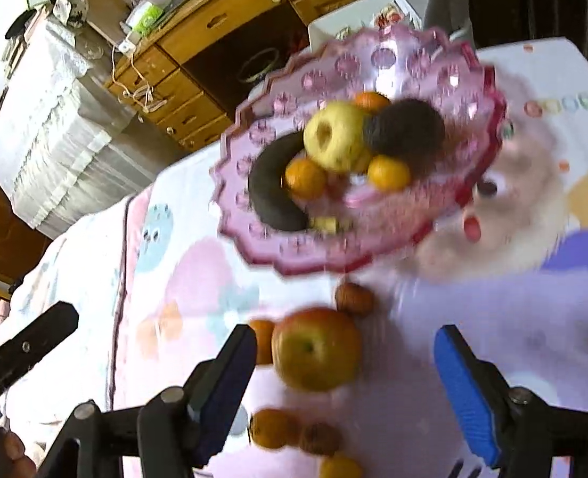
- depth of the point at (351, 404)
A. 37.5 cm B. 23.2 cm
- B. 23.2 cm
- Find which of the point at (280, 269) and the point at (230, 3) lies farther from the camera.
A. the point at (280, 269) B. the point at (230, 3)
- B. the point at (230, 3)
- Quick one: depth of the point at (310, 96)?
A. 34.7 cm B. 78.3 cm C. 52.1 cm D. 23.0 cm
- A. 34.7 cm
- Under 50 cm from the camera, the point at (374, 296)?
A. No B. Yes
- B. Yes
- How far back is the point at (239, 167) relative to the point at (316, 335), as seen by the camera?
A. 11.7 cm B. 24.6 cm
- A. 11.7 cm
- Please estimate how far the point at (230, 3) lies from the point at (239, 167).
A. 191.2 cm B. 404.3 cm C. 90.4 cm D. 42.7 cm
- C. 90.4 cm
- If you stretched a string from the point at (310, 96) straight to the point at (351, 404), how long would it be?
A. 31.5 cm B. 100.3 cm C. 68.2 cm D. 46.4 cm
- A. 31.5 cm
- Kindly provide the distance between the point at (316, 335) and the point at (280, 269).
A. 5.2 cm B. 7.5 cm
- A. 5.2 cm
